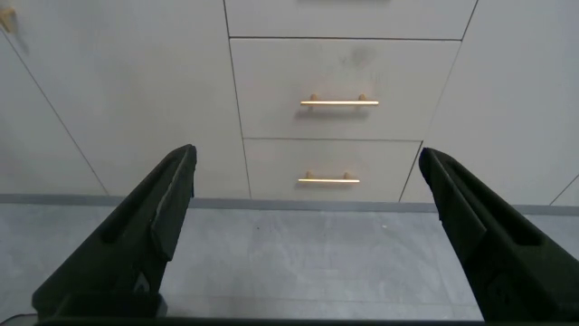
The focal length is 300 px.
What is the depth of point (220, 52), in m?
0.520
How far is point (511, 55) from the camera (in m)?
0.515
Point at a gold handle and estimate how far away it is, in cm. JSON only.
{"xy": [308, 179], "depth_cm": 68.6}
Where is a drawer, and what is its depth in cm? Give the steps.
Position in the image: (374, 161)
Edge pixels: (248, 169), (409, 171)
Size in the image = √((409 − 248)² + (171 − 169)²) = 161 px
True size ≈ 38.0 cm
Depth = focal length × true size ÷ size in the image = 300 × 38.0 ÷ 161 = 70.8 cm
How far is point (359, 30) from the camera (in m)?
0.488
